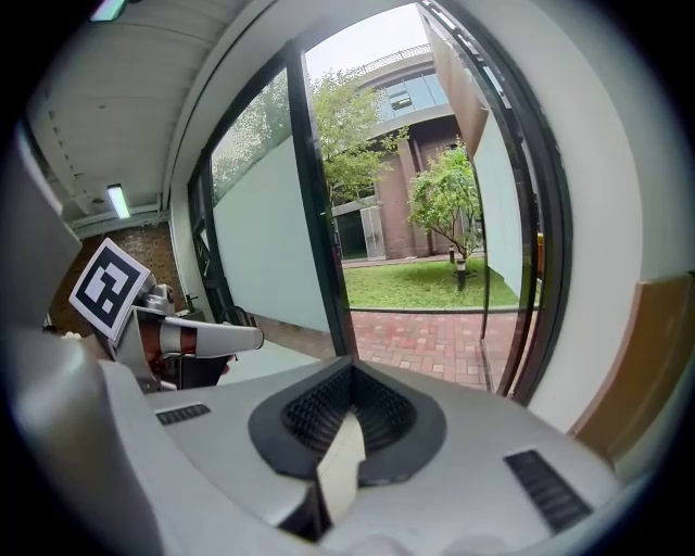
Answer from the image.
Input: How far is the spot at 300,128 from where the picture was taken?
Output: 58.5 centimetres.
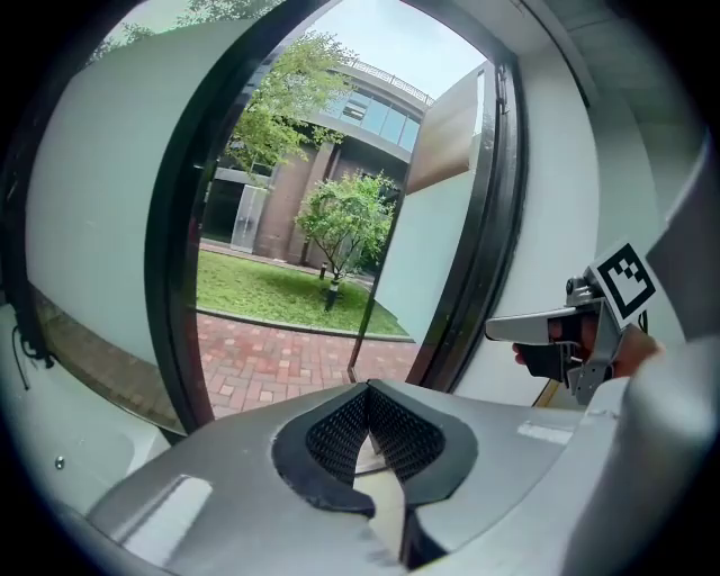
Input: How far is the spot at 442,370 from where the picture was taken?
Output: 61.5 centimetres.
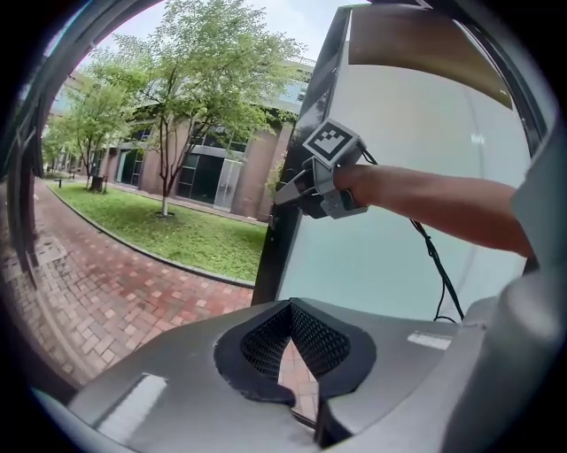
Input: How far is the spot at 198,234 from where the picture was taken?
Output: 266.4 centimetres.
